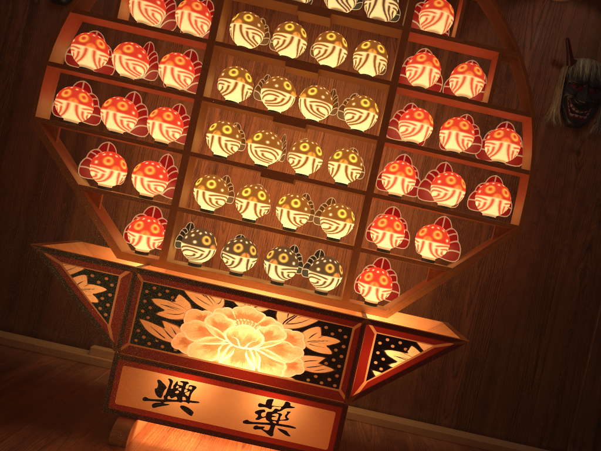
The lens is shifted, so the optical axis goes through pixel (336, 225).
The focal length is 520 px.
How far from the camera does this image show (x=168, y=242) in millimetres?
2023

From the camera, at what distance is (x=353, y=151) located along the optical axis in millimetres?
2045

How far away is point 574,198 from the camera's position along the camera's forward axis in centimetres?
267

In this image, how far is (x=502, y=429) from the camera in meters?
2.68

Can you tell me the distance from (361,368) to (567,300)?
4.42 ft

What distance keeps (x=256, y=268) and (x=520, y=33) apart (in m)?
1.81

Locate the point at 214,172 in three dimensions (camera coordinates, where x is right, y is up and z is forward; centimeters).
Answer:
(-62, 27, 264)

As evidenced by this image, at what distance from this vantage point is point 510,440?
8.79ft

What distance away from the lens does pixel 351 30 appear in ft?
8.68

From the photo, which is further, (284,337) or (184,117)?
(184,117)

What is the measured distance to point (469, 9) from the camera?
265cm

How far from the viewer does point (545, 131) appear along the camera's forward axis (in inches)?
105

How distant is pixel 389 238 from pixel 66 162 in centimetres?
130

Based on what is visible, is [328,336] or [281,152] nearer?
[328,336]

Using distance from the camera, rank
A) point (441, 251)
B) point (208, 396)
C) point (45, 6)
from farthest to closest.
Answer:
point (45, 6), point (441, 251), point (208, 396)

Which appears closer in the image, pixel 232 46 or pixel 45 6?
pixel 232 46

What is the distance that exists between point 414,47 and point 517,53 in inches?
28.9

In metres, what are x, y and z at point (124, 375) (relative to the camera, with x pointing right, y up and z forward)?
(-0.78, -0.55, 1.90)

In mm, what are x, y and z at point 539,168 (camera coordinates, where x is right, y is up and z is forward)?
(1039, 291, 2665)

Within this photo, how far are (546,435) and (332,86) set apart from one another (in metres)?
2.11

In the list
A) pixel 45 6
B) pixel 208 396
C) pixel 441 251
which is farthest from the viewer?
pixel 45 6

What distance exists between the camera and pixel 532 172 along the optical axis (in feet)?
6.68

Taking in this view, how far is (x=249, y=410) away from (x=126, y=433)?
0.44 metres
